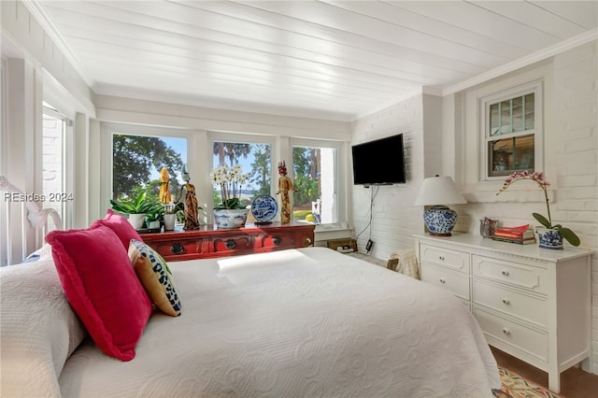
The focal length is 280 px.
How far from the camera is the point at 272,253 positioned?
2066 mm

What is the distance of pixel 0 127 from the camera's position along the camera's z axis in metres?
1.36

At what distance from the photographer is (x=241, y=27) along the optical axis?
1669 mm

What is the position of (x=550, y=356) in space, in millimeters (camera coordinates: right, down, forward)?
(1496, 935, 1672)

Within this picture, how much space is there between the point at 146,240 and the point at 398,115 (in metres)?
2.67

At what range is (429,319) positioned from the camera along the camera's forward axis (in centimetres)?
114

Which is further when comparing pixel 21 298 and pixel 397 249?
pixel 397 249

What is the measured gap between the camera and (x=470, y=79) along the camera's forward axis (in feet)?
8.25

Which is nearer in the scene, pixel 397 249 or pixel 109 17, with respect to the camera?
pixel 109 17

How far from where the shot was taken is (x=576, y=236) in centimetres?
182

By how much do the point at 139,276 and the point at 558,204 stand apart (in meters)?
2.63

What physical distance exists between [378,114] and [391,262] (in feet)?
5.47

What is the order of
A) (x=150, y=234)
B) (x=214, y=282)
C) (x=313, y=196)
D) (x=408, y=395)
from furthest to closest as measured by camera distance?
(x=313, y=196)
(x=150, y=234)
(x=214, y=282)
(x=408, y=395)

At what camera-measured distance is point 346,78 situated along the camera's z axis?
246 centimetres

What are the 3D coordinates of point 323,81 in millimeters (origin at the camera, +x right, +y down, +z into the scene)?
(220, -1043, 2502)

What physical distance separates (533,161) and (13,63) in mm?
3440

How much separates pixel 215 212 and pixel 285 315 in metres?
1.79

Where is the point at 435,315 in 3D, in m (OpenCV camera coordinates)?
(0.56, 0.48, 1.16)

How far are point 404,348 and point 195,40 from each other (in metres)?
2.02

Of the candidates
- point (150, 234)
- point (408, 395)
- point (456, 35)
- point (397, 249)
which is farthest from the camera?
point (397, 249)

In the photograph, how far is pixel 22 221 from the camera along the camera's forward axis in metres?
1.39

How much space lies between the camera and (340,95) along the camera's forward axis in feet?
9.43

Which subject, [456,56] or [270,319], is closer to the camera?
[270,319]
